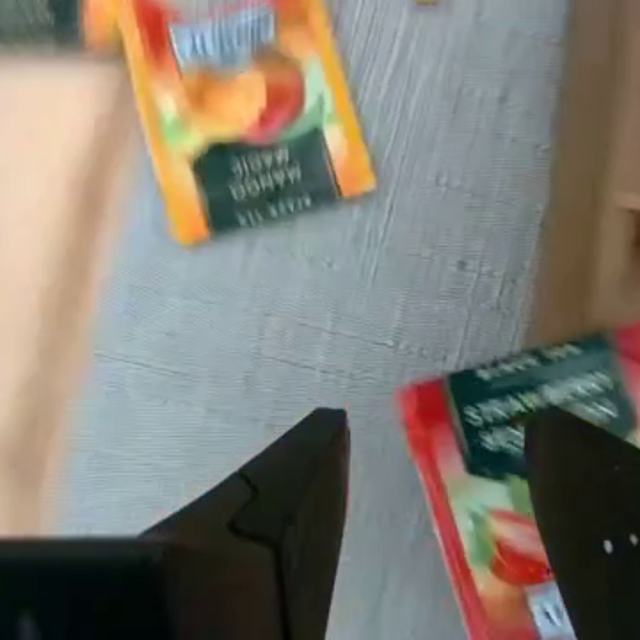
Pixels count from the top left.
Q1. Compared with the gripper, is the orange mango sachet at (x=246, y=116) farther left?
A1. Yep

Q2. Is the red square strawberry tea sachet at (x=482, y=505) located right or left of the gripper in the camera view?
A2. Right

Q3. If the orange mango sachet at (x=246, y=116) were slid to the red square strawberry tea sachet at (x=482, y=505), which way would it move in the image, down or up?
A3. Down

Q4. Is the red square strawberry tea sachet at (x=482, y=505) farther from the camera or closer to it than the orange mango sachet at (x=246, y=116)?
A4. Closer

